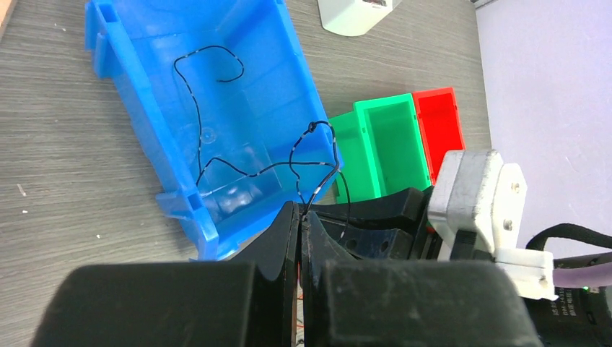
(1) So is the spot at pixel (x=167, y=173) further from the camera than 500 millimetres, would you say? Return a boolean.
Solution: false
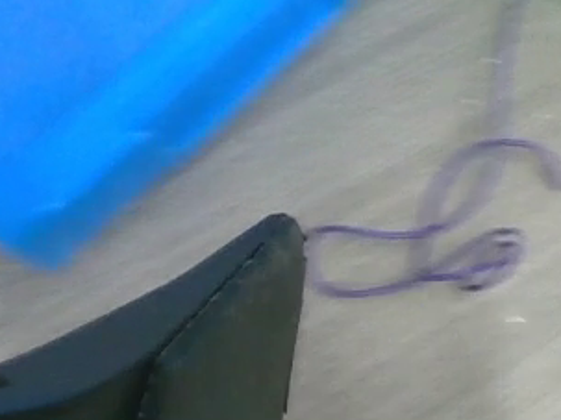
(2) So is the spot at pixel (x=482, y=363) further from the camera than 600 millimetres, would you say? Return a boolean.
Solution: false
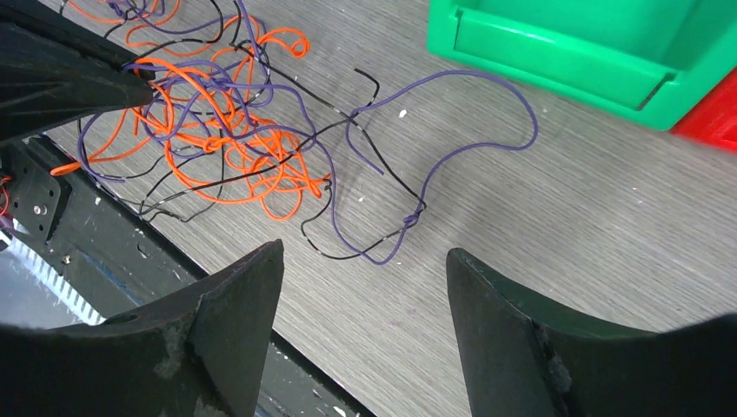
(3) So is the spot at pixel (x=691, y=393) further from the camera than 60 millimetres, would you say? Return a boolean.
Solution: false
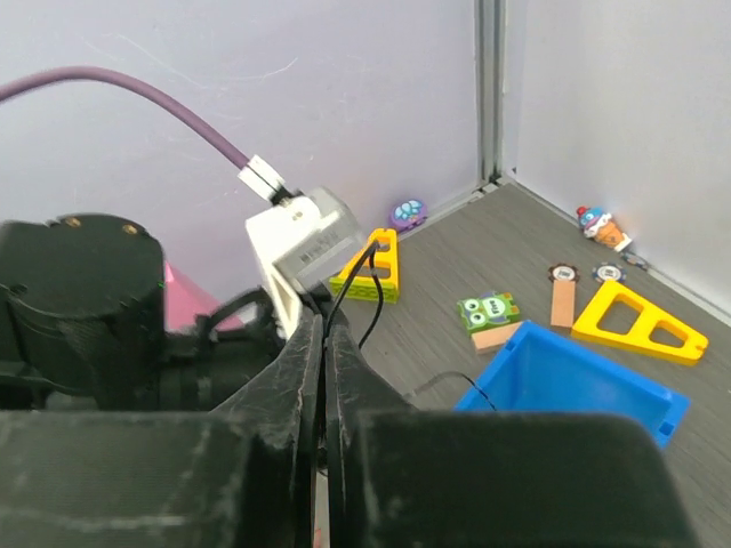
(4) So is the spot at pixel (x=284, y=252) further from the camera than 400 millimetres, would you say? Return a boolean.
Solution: false
